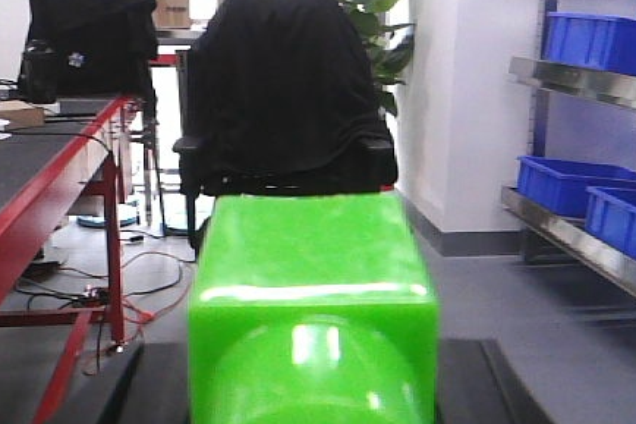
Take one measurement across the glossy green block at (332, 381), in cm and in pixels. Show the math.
Physical size: about 3.0 cm
Endpoints: (191, 384), (434, 379)
Apparent size = sqrt((434 - 191)^2 + (384 - 379)^2) = 243 px
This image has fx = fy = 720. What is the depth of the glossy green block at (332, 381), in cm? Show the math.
Depth = focal length * physical size / apparent size = 720 * 3.0 / 243 = 8.9 cm
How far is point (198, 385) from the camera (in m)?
0.089
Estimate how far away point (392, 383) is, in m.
0.083
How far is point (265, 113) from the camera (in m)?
2.046
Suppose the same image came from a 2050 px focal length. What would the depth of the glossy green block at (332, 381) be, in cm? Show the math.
Depth = focal length * physical size / apparent size = 2050 * 3.0 / 243 = 25.3 cm
